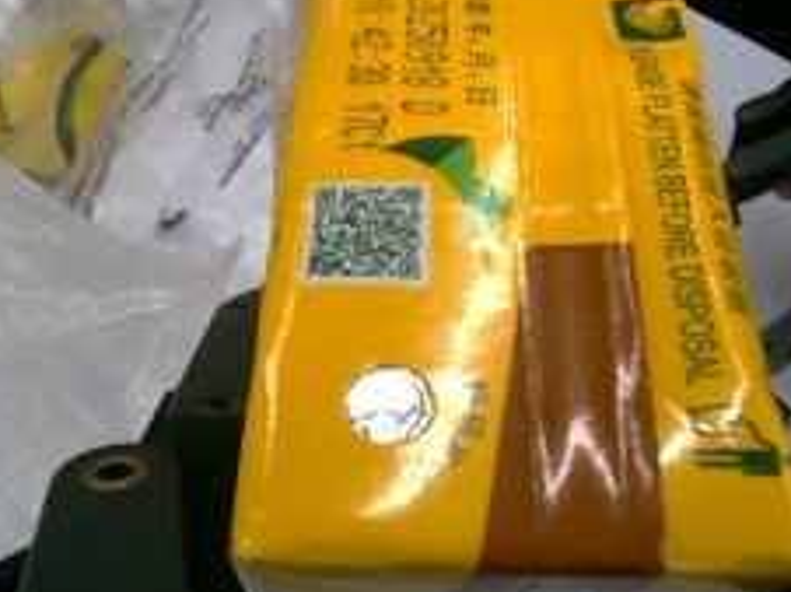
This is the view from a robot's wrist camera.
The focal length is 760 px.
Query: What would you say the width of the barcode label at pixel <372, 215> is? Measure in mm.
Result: 11 mm
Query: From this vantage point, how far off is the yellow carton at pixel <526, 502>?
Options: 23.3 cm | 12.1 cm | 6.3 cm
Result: 6.3 cm
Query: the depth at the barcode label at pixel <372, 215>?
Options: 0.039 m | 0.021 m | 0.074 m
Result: 0.074 m
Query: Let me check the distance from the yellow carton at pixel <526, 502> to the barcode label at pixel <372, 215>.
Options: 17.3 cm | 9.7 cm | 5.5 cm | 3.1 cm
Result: 3.1 cm
